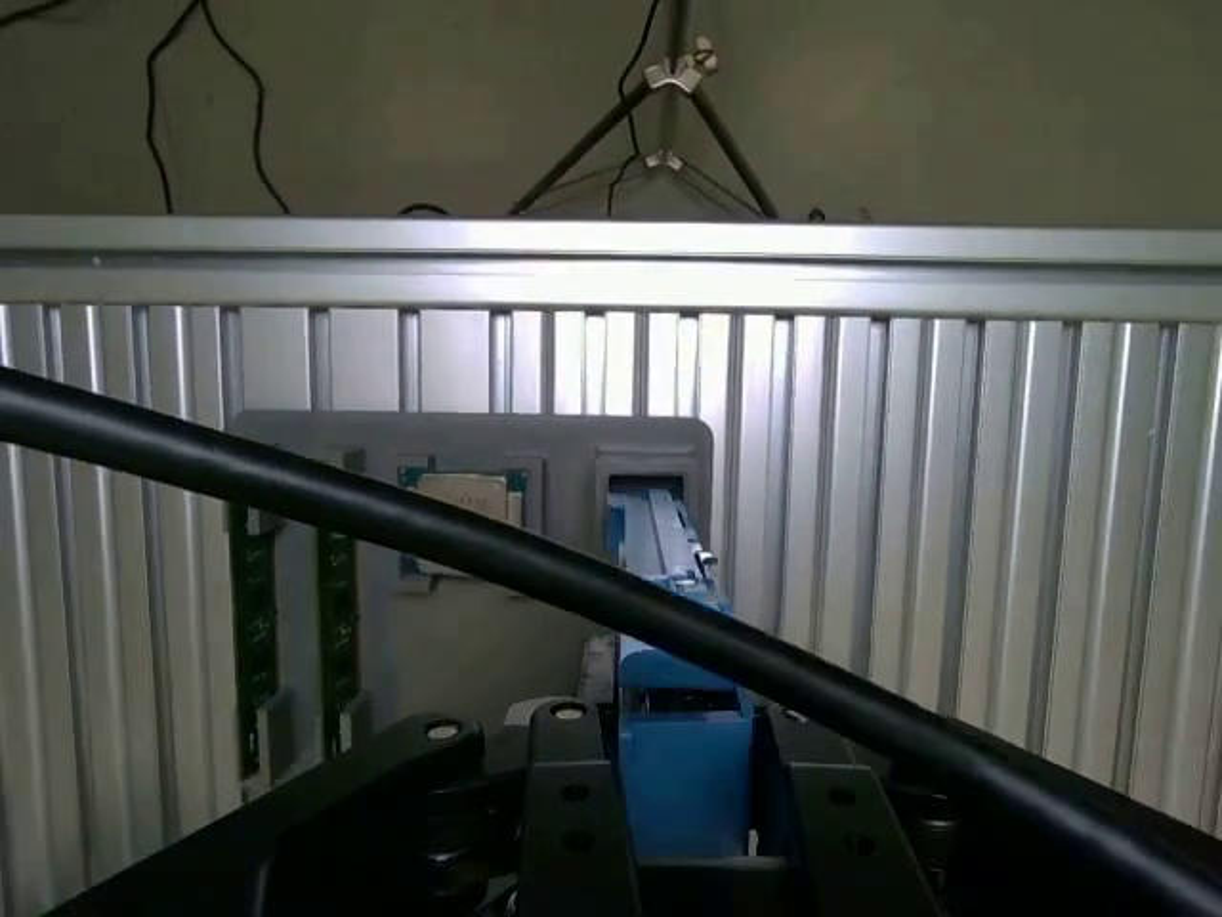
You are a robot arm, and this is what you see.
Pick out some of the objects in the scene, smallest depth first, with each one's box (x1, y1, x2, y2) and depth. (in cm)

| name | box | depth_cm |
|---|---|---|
| gray plastic board | [231, 411, 712, 772] | 32.9 |
| black tripod | [510, 44, 779, 220] | 76.2 |

